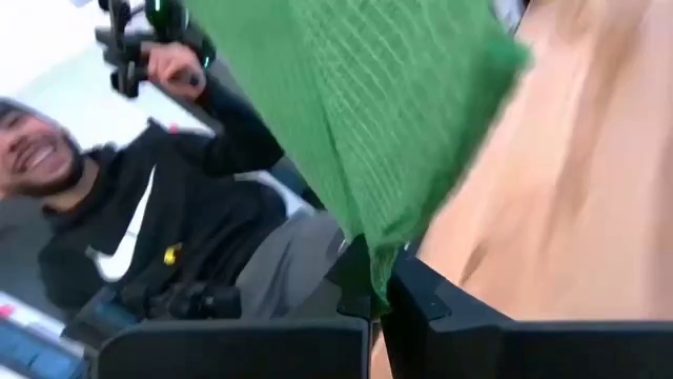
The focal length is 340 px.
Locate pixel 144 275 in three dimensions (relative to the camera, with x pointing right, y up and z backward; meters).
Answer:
(-0.388, -0.166, -0.660)

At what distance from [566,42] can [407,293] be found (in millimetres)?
286

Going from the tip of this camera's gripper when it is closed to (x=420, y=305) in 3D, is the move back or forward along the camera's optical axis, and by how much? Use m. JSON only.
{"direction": "back", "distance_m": 0.046}

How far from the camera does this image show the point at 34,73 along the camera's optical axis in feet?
6.829

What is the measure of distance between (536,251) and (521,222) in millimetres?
24

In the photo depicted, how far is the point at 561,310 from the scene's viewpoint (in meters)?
0.133

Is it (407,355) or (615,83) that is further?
(615,83)

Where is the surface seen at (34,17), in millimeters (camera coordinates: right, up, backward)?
(-1891, 1062, -2068)

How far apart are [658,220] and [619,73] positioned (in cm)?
11.1

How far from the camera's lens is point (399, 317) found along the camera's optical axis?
0.244ft

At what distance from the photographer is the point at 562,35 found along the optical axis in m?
0.275

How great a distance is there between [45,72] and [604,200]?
2.865 metres

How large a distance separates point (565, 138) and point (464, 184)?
7.2 cm

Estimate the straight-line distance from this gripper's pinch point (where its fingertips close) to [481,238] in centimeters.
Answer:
11.3

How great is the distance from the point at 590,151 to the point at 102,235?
0.768 meters

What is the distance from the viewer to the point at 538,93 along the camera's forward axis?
247mm

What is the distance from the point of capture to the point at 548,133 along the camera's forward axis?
0.684 ft

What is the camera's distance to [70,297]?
0.619m

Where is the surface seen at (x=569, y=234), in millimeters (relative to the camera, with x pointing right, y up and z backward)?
(102, -20, -151)

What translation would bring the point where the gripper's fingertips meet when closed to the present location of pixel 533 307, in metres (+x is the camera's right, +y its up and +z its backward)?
(0.071, -0.031, -0.034)

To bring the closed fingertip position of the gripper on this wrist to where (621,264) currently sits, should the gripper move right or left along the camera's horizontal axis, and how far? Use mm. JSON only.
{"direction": "right", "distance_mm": 94}

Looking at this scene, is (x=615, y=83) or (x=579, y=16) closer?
(x=615, y=83)

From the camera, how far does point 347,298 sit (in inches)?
2.57

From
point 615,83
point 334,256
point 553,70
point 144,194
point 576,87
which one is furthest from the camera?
point 144,194

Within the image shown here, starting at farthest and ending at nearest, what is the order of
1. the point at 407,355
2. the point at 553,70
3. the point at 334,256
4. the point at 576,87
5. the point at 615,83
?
the point at 334,256 > the point at 553,70 > the point at 576,87 > the point at 615,83 > the point at 407,355

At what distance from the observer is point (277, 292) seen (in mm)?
636

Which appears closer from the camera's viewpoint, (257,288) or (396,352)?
(396,352)
